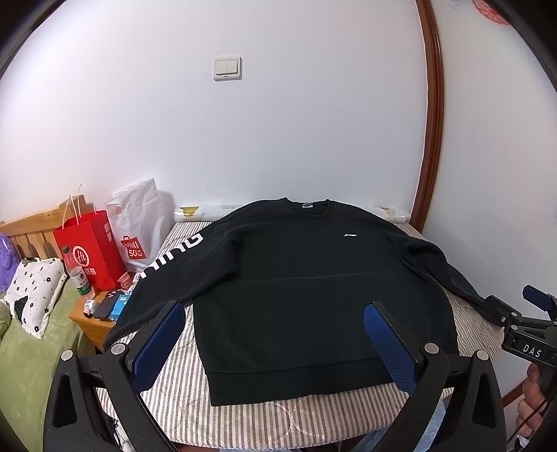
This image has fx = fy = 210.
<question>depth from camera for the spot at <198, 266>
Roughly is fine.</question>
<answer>46cm</answer>
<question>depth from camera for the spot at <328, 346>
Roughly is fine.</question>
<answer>30cm</answer>
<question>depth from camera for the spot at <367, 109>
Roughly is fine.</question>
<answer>58cm</answer>
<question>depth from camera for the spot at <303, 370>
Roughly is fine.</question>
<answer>27cm</answer>
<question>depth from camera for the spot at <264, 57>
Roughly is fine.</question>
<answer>48cm</answer>
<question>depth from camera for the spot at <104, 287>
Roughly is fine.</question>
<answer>57cm</answer>
